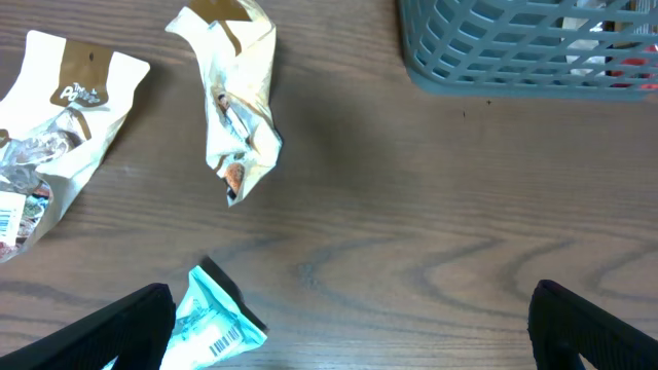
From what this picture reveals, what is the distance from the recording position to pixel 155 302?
0.294ft

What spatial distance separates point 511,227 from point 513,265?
0.039m

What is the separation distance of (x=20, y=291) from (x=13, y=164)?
0.108 metres

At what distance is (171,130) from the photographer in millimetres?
338

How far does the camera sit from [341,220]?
1.092ft

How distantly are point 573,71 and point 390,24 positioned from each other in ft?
0.672

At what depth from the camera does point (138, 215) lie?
1.022ft

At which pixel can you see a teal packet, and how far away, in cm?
(217,324), 26.3 cm

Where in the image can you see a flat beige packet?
(57, 123)

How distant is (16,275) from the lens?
28.7cm

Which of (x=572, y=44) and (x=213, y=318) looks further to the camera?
(x=572, y=44)

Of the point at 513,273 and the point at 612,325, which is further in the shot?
the point at 513,273

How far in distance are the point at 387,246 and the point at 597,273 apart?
9.05 inches

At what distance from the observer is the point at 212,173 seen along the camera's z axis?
1.085ft

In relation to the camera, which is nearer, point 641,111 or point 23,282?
point 23,282

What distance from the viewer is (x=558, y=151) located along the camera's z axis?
384 mm

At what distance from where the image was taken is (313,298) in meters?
0.310

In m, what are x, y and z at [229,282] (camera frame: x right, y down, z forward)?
(-0.093, 0.089, 0.305)

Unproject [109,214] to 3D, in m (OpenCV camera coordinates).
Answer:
(-0.207, 0.027, 0.309)

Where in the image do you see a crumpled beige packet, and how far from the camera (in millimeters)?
(239, 103), 300 millimeters
